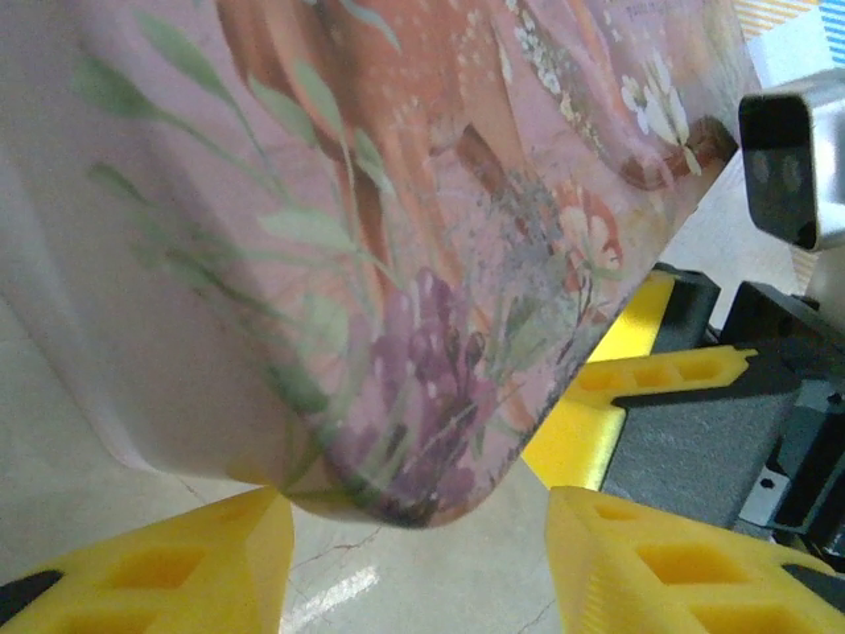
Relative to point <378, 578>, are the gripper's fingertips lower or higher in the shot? higher
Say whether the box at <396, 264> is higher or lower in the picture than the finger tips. higher
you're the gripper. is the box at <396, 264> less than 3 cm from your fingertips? no
